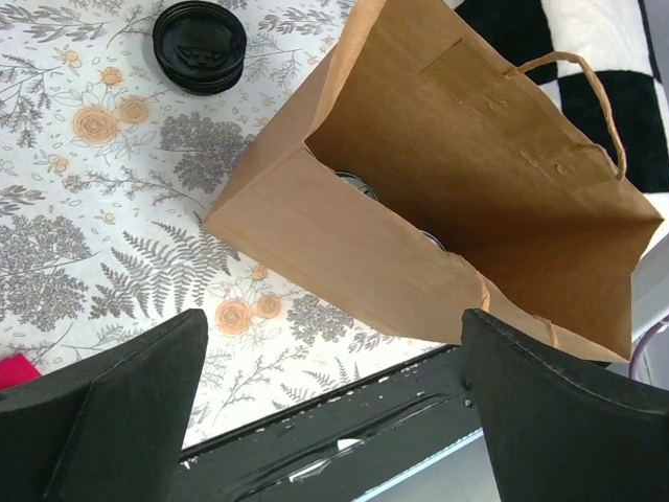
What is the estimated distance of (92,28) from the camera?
0.460 metres

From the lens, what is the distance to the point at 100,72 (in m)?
0.458

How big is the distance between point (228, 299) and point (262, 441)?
6.22 inches

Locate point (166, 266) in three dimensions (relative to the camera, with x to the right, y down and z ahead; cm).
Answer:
(-17.2, 1.6, 46.4)

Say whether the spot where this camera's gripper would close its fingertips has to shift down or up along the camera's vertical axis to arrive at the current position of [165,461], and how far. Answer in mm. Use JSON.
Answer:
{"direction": "down", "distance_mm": 33}

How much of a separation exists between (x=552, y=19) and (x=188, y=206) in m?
0.475

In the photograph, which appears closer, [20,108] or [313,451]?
[20,108]

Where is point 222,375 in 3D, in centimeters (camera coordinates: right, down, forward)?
(-11.9, 13.2, 47.4)

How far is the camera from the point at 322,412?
20.39 inches

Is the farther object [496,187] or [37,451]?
[496,187]

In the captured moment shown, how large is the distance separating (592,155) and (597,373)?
0.864 ft

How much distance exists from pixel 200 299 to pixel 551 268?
34.2 centimetres

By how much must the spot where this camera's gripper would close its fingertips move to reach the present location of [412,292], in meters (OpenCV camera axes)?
(0.055, 0.009, 0.171)

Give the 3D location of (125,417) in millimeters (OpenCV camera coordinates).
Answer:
(-43, 34, 92)

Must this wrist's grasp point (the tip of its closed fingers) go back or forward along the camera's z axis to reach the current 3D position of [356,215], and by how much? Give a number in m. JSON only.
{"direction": "forward", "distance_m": 0.096}

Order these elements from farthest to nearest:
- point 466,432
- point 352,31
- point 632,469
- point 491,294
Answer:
point 466,432
point 491,294
point 352,31
point 632,469

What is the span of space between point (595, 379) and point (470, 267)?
0.162m

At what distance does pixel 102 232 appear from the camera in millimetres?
441

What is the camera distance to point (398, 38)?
28.3 centimetres

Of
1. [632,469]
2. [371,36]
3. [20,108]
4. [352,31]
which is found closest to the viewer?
[632,469]

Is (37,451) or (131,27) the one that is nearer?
(37,451)

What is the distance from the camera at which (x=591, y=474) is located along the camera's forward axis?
7.2 cm

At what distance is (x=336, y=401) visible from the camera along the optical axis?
527 millimetres

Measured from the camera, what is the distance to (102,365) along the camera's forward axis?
0.307 feet

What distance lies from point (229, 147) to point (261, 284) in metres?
0.158

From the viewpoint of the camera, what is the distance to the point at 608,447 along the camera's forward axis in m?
0.067

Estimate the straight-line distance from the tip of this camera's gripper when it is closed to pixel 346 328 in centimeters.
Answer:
40.4
